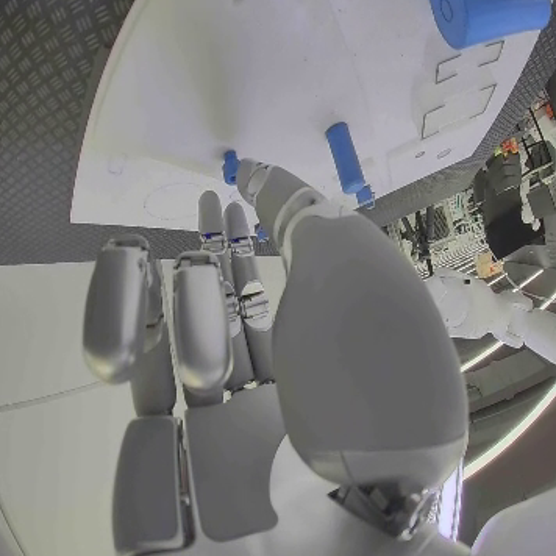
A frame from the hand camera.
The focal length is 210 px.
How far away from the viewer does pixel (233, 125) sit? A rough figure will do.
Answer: 12 cm
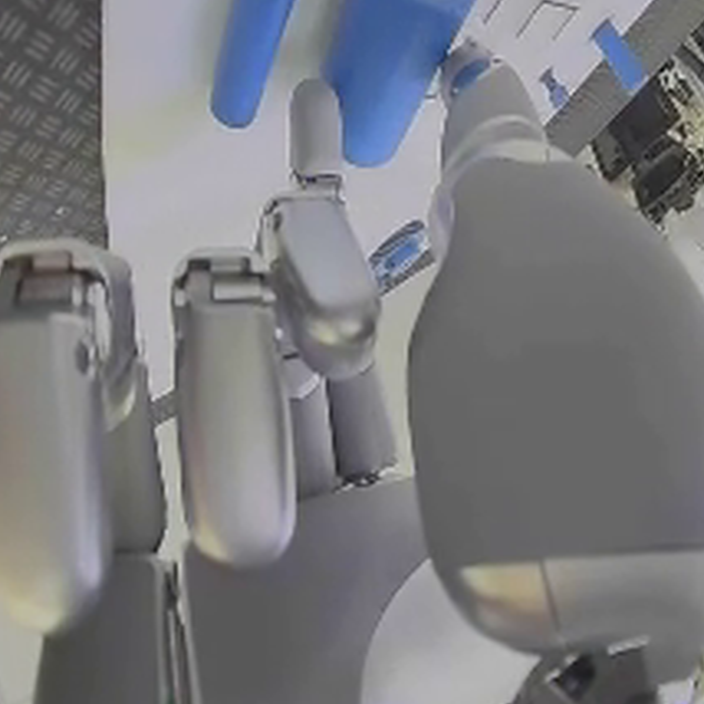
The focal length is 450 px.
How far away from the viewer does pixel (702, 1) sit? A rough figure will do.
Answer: 34 cm
